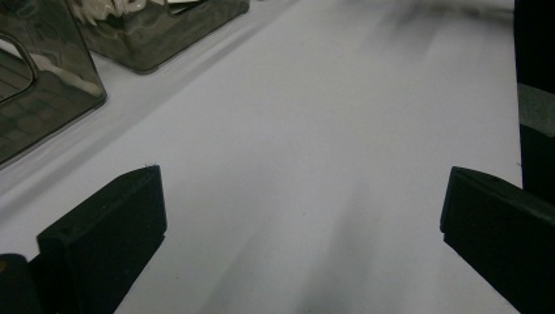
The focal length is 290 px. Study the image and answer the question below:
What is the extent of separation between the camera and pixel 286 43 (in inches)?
10.41

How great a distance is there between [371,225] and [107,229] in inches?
5.00

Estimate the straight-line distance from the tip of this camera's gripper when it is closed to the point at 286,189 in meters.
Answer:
0.050

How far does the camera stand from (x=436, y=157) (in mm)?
188

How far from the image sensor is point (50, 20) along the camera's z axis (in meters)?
0.142

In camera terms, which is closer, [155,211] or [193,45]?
[155,211]

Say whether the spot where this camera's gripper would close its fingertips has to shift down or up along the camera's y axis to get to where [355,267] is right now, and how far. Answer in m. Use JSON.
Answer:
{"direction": "down", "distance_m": 0.046}

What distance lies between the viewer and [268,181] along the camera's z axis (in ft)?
0.542

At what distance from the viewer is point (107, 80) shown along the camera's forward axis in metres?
0.208

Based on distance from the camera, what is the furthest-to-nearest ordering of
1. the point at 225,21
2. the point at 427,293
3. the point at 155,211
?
the point at 225,21 → the point at 427,293 → the point at 155,211

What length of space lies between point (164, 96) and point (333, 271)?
6.33 inches

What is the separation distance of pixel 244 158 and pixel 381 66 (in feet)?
0.535

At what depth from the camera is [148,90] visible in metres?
0.206

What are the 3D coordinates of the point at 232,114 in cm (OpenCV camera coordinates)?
(-3.2, -3.0, 19.8)

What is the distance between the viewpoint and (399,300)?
0.129m

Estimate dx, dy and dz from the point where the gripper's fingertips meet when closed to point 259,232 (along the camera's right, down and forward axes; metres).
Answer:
(-0.019, 0.031, 0.031)

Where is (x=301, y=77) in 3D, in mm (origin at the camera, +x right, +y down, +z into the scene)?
(20, -65, 232)

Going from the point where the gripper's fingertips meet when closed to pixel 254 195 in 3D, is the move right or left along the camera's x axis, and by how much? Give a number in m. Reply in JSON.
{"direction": "left", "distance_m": 0.022}

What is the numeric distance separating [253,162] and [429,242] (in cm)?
10.6

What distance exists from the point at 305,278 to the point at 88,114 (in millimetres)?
169

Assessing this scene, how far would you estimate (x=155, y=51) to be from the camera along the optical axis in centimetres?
21.0

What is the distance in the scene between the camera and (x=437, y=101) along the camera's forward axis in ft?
0.749

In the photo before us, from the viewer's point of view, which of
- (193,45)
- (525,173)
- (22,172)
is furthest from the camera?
(193,45)

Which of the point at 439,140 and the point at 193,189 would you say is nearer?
the point at 193,189

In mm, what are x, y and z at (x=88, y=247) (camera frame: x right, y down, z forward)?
(-39, 19, 58)

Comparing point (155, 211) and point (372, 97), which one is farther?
point (372, 97)

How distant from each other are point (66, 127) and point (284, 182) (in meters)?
0.139
